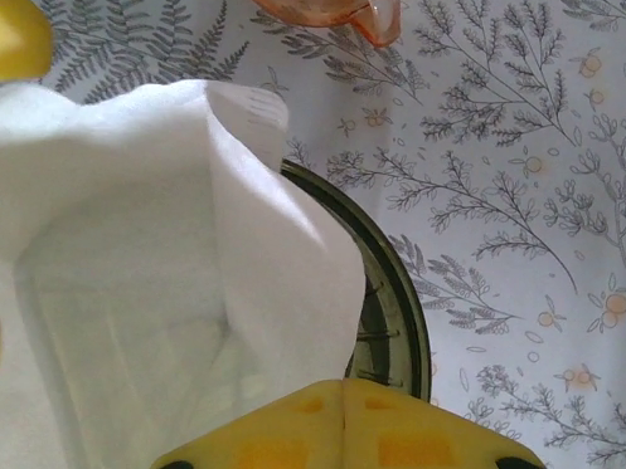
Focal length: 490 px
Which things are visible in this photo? A white napkin-like sheet, a dark green round dish, part of a translucent orange-pink object, part of a smooth yellow object and yellow gripper fingers are visible on a surface with a botanical print.
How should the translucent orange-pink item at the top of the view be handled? It should be grasped gently and set down softly, as it may be breakable.
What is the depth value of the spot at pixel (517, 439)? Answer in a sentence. It's about 27.9 centimetres away.
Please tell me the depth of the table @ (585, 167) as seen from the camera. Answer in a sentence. The table @ (585, 167) sits about 27.6 centimetres away.
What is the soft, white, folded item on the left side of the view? It appears to be a napkin or a similar sheet of paper or cloth.
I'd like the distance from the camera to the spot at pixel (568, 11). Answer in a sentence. It's 27.5 centimetres away.
